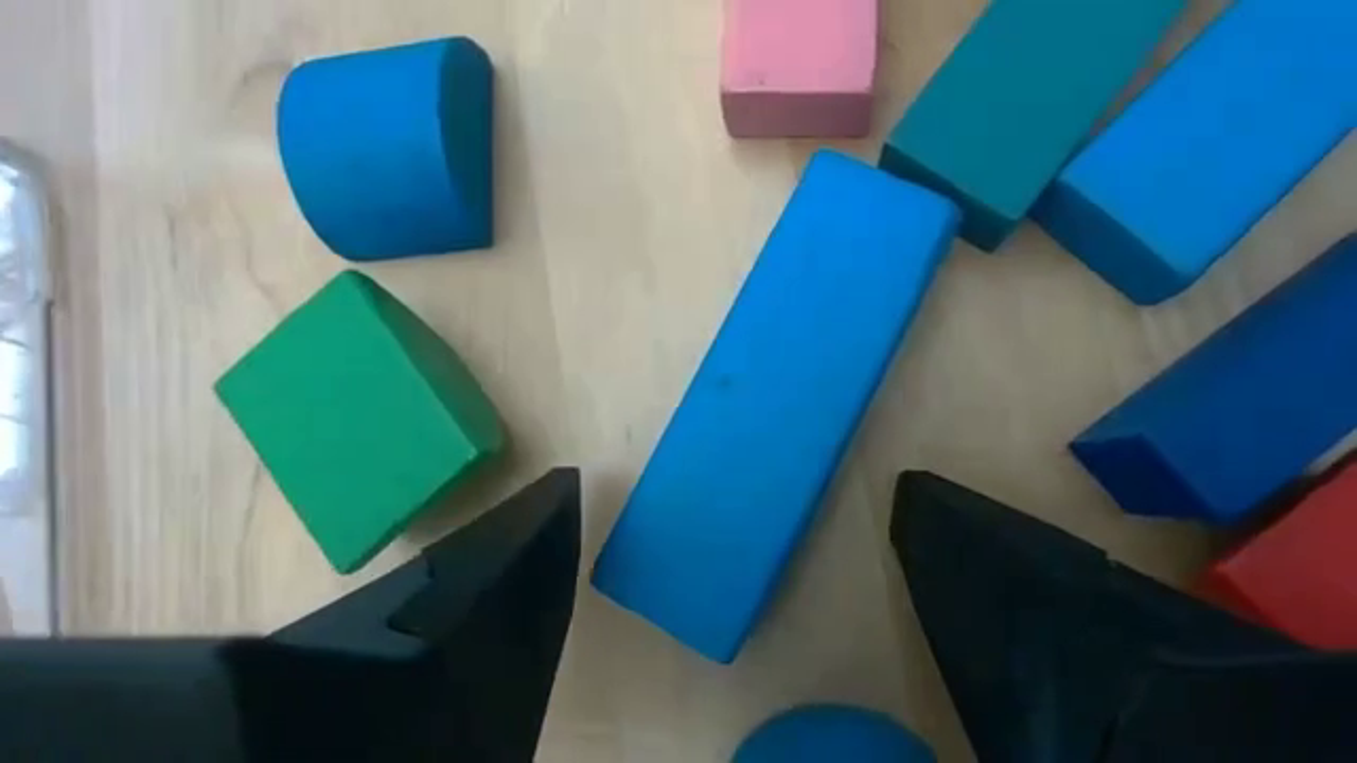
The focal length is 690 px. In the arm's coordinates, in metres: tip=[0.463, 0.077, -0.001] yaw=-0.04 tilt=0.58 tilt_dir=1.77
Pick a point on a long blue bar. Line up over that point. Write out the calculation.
Long blue bar: pixel (774, 393)
Going straight down, the gripper lands at: (747, 508)
Error right in the picture: about 0.005 m
Error up in the picture: about 0.016 m
Picture right, in the arm's axes = (cos(yaw), sin(yaw)) = (cos(-0.04), sin(-0.04)) = (0.999, -0.040)
Picture up, in the arm's axes = (-sin(yaw), cos(yaw)) = (0.040, 0.999)
Move = error right * picture right + error up * picture up = 0.005 * (0.999, -0.040) + 0.016 * (0.040, 0.999) = (0.006, 0.016) m
Goal = tip + move = (0.463, 0.077) + (0.006, 0.016) = (0.469, 0.093) m
Distance to move = sqrt(0.006^2 + 0.016^2) = 0.017 m
Lined up before moving (within 0.02 m)? 0.017 < 0.02, so yes
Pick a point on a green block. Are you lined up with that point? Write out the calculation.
Green block: pixel (357, 414)
Going straight down, the gripper lands at: (747, 508)
Error right in the picture: about -0.056 m
Error up in the picture: about 0.014 m
Picture right, in the arm's axes = (cos(yaw), sin(yaw)) = (cos(-0.04), sin(-0.04)) = (0.999, -0.040)
Picture up, in the arm's axes = (-sin(yaw), cos(yaw)) = (0.040, 0.999)
Move = error right * picture right + error up * picture up = -0.056 * (0.999, -0.040) + 0.014 * (0.040, 0.999) = (-0.055, 0.016) m
Goal = tip + move = (0.463, 0.077) + (-0.055, 0.016) = (0.408, 0.093) m
Distance to move = sqrt((-0.055)^2 + 0.016^2) = 0.057 m
Lined up (within 0.02 m)? 0.057 >= 0.02, so no
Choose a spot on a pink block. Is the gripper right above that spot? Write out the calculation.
Pink block: pixel (800, 60)
Going straight down, the gripper lands at: (747, 508)
Error right in the picture: about 0.010 m
Error up in the picture: about 0.067 m
Picture right, in the arm's axes = (cos(yaw), sin(yaw)) = (cos(-0.04), sin(-0.04)) = (0.999, -0.040)
Picture up, in the arm's axes = (-sin(yaw), cos(yaw)) = (0.040, 0.999)
Move = error right * picture right + error up * picture up = 0.010 * (0.999, -0.040) + 0.067 * (0.040, 0.999) = (0.013, 0.067) m
Goal = tip + move = (0.463, 0.077) + (0.013, 0.067) = (0.476, 0.144) m
Distance to move = sqrt(0.013^2 + 0.067^2) = 0.068 m
Lined up (within 0.02 m)? 0.068 >= 0.02, so no
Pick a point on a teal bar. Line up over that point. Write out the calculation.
Teal bar: pixel (1018, 96)
Going straight down, the gripper lands at: (747, 508)
Error right in the picture: about 0.042 m
Error up in the picture: about 0.059 m
Picture right, in the arm's axes = (cos(yaw), sin(yaw)) = (cos(-0.04), sin(-0.04)) = (0.999, -0.040)
Picture up, in the arm's axes = (-sin(yaw), cos(yaw)) = (0.040, 0.999)
Move = error right * picture right + error up * picture up = 0.042 * (0.999, -0.040) + 0.059 * (0.040, 0.999) = (0.044, 0.057) m
Goal = tip + move = (0.463, 0.077) + (0.044, 0.057) = (0.507, 0.134) m
Distance to move = sqrt(0.044^2 + 0.057^2) = 0.072 m
Lined up before moving (within 0.02 m)? 0.072 >= 0.02, so no
